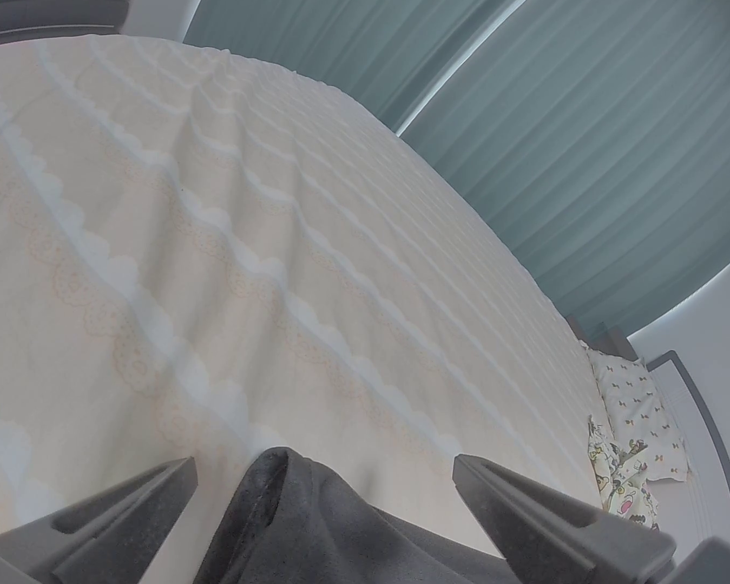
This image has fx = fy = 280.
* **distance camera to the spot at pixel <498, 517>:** 6.4cm
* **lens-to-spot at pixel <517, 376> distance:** 35.0cm
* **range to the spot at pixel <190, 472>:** 7.0cm
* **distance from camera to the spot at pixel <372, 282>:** 23.5cm
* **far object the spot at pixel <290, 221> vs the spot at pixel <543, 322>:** The spot at pixel <543, 322>
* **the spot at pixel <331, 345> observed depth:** 16.0cm
